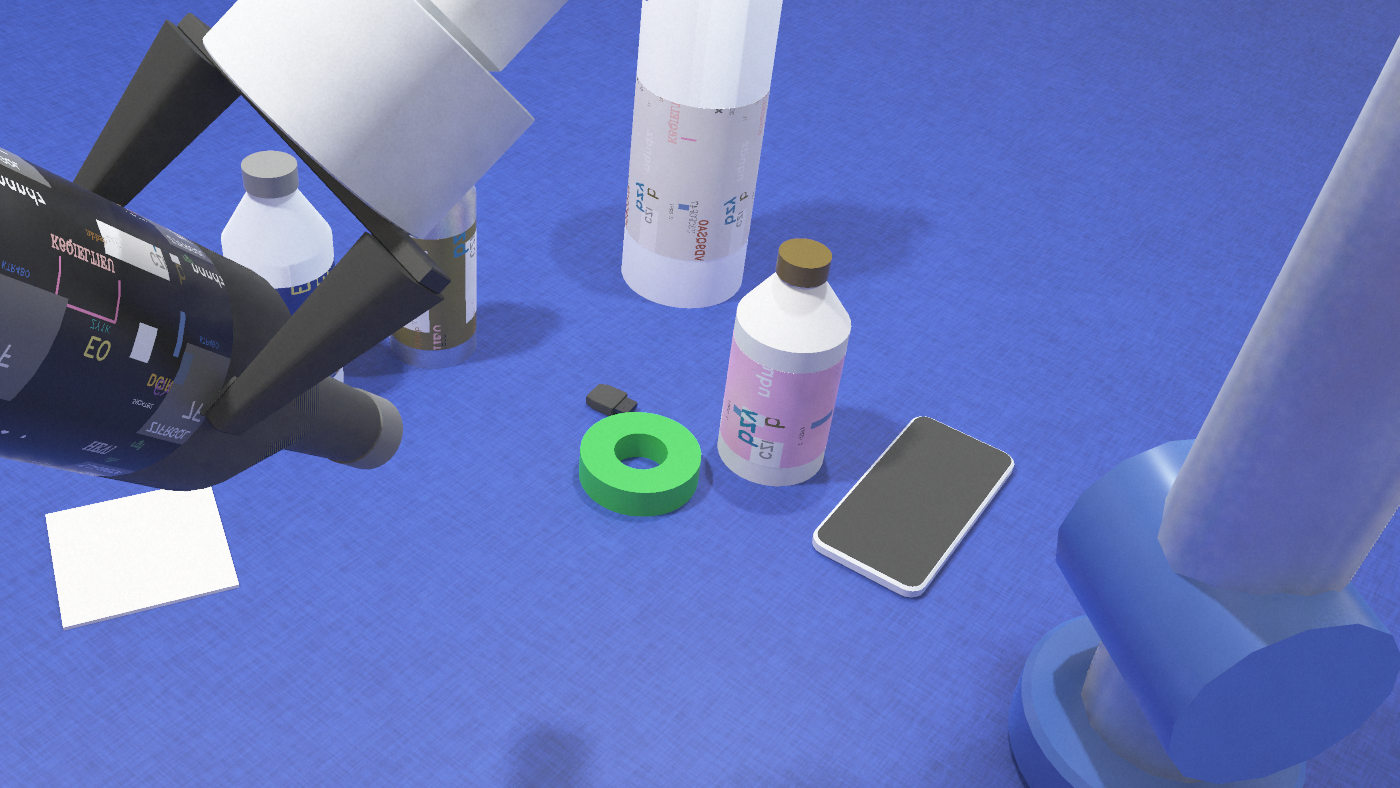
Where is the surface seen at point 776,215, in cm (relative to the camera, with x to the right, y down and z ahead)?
(6.0, -13.9, 107.1)

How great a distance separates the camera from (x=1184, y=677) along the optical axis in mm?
571

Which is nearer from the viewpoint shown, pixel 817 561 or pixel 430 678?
pixel 430 678

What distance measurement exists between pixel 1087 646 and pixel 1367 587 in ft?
0.732

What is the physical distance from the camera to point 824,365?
777mm

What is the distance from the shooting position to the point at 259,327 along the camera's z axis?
1.351 ft

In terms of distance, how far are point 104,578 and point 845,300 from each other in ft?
1.717

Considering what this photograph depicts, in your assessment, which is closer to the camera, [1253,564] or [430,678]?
[1253,564]

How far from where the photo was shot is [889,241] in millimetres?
1058

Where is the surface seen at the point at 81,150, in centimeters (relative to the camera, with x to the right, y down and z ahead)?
(-47.0, -18.5, 104.2)

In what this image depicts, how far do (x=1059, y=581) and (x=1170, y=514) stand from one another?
20.2 centimetres

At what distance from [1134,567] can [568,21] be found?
0.880 m

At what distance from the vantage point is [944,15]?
1408mm

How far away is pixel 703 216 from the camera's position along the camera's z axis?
3.004ft

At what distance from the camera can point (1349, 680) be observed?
584mm

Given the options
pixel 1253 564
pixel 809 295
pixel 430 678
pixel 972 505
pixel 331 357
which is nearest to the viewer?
pixel 331 357

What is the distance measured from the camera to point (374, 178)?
373mm
